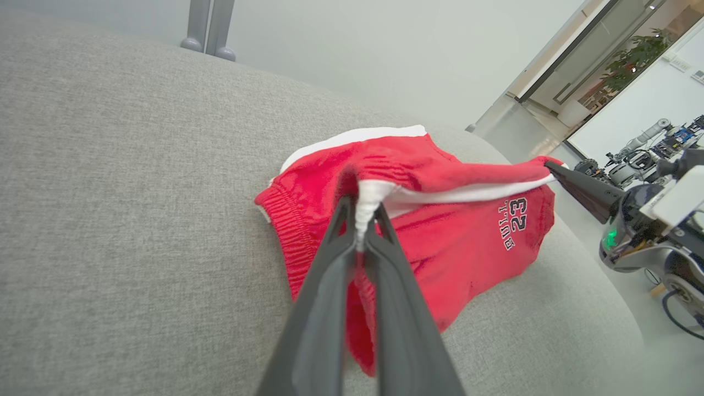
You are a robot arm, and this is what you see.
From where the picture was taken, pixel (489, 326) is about 0.22 m away.
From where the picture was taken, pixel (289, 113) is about 0.28 m away.
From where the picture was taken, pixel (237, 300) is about 0.14 m away.
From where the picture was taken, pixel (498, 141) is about 2.63 m away.
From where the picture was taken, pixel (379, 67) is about 0.76 m away.
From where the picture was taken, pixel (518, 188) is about 0.26 m away.
